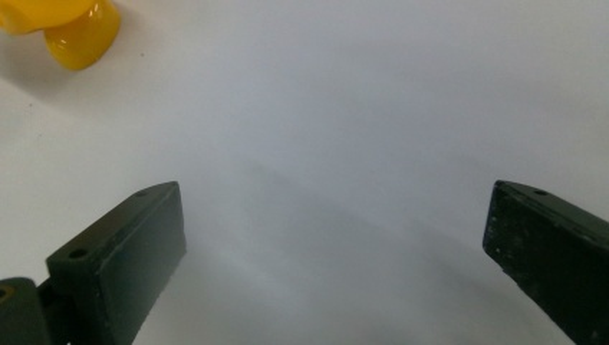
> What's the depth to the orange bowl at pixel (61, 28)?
approx. 162 mm
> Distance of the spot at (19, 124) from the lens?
approx. 171 mm
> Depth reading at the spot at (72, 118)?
approx. 169 mm
